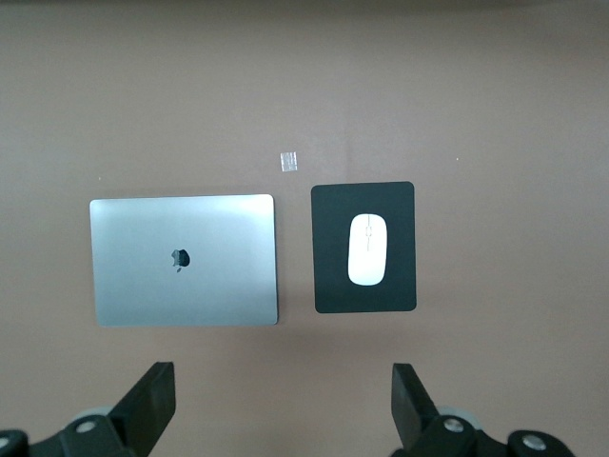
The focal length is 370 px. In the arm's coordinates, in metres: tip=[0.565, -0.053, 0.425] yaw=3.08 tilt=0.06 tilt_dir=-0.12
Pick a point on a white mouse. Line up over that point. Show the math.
White mouse: pixel (368, 228)
Going straight down, the gripper lands at: (318, 248)
Gap right in the image ~ 0.081 m
Gap up in the image ~ 0.031 m
Image right, in the arm's axes = (cos(yaw), sin(yaw)) = (cos(3.08), sin(3.08)) = (-0.998, 0.062)
Image up, in the arm's axes = (-sin(yaw), cos(yaw)) = (-0.062, -0.998)
Move = gap right * image right + gap up * image up = 0.081 * (-0.998, 0.062) + 0.031 * (-0.062, -0.998) = (-0.083, -0.026) m
Goal = tip + move = (0.565, -0.053) + (-0.083, -0.026) = (0.482, -0.079) m
Length of the move = sqrt((-0.083)**2 + (-0.026)**2) = 0.087 m
Lined up to begin with (within 0.02 m)? 0.087 >= 0.02, so no
